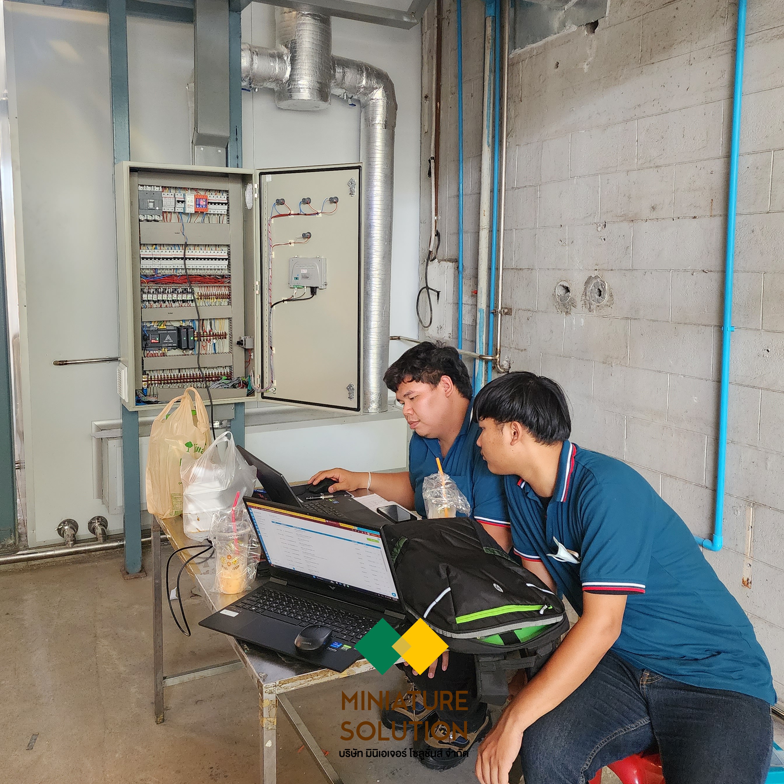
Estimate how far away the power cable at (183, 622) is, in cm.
207.0
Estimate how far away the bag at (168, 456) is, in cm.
245.9
